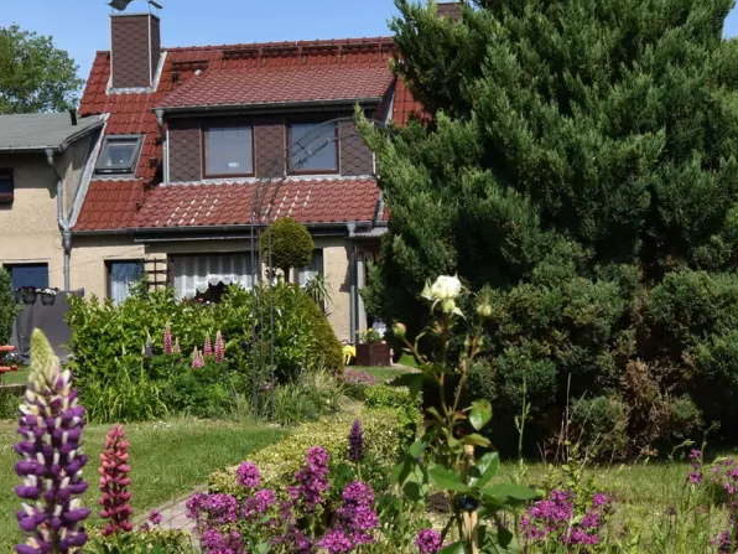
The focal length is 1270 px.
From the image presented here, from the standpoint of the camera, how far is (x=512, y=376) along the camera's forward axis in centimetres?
1107

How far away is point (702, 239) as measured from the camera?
1160 centimetres

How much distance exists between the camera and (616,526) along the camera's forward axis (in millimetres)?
7088

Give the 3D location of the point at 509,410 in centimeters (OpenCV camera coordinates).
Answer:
(128, 122, 1153)

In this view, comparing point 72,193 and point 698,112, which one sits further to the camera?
point 72,193

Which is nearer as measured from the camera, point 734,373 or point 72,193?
point 734,373

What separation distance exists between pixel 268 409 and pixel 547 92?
5.55 m

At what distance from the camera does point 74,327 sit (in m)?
16.1

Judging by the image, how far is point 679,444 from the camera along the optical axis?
11265mm

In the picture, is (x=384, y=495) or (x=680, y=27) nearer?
(x=384, y=495)

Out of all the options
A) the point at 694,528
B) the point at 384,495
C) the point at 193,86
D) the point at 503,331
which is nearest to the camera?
the point at 384,495

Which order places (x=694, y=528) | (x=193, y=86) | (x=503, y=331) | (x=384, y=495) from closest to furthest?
1. (x=384, y=495)
2. (x=694, y=528)
3. (x=503, y=331)
4. (x=193, y=86)

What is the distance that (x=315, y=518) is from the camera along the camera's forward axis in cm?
492

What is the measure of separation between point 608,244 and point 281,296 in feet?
20.7

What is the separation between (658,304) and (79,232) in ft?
67.0

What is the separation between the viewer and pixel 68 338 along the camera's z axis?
17.8 m

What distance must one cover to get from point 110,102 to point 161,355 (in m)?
17.5

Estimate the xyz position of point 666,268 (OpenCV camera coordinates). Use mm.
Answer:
(2727, -72, 11693)

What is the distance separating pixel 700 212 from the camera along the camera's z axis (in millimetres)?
11365

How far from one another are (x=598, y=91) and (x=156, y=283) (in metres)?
17.6

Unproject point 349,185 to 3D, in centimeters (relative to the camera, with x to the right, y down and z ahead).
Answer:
(-44, -205, 2870)

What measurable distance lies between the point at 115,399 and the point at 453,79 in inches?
227

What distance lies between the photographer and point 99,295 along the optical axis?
29.5 metres
